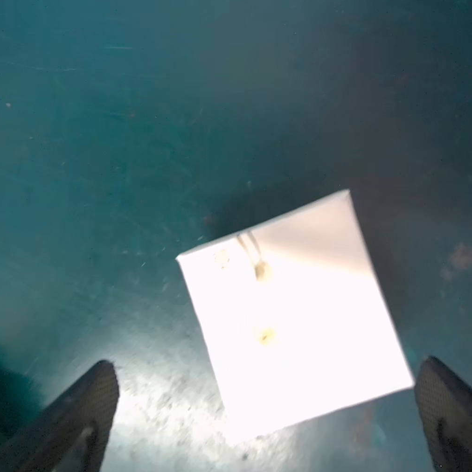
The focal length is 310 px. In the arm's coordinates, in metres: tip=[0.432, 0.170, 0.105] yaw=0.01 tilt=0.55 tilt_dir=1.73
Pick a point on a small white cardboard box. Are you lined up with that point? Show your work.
Small white cardboard box: pixel (304, 349)
Spot straight below the gripper: (278, 334)
Gap right in the image ≈ 0.012 m
Gap up in the image ≈ -0.006 m
Image right, in the arm's axes = (cos(yaw), sin(yaw)) = (cos(0.01), sin(0.01)) = (1.000, 0.010)
Image up, in the arm's axes = (-sin(yaw), cos(yaw)) = (-0.010, 1.000)
Move = gap right * image right + gap up * image up = 0.012 * (1.000, 0.010) + (-0.006) * (-0.010, 1.000) = (0.012, -0.006) m
Goal = tip + move = (0.432, 0.170) + (0.012, -0.006) = (0.444, 0.164) m
Distance to move = sqrt(0.012^2 + (-0.006)^2) = 0.013 m
Lined up (within 0.02 m)? 0.013 < 0.02, so yes
